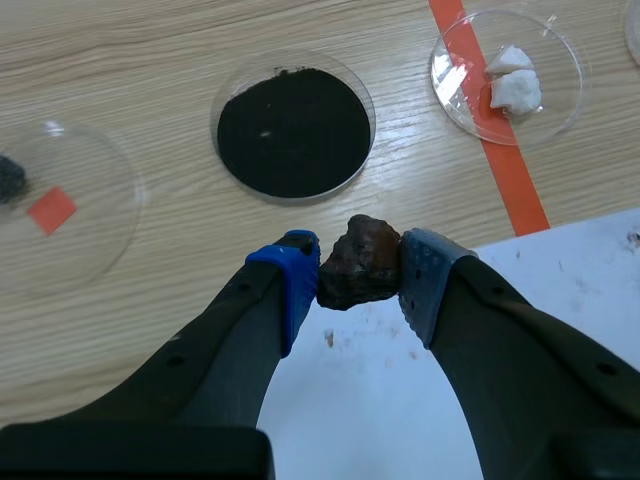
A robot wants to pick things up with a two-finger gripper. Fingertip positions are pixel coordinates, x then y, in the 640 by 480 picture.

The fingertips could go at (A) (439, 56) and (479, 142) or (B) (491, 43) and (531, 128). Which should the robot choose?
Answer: B

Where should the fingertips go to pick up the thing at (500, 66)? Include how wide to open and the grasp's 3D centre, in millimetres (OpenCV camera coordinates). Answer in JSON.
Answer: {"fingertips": [[505, 39], [514, 133]], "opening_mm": 63, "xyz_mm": [109, -95, 228]}

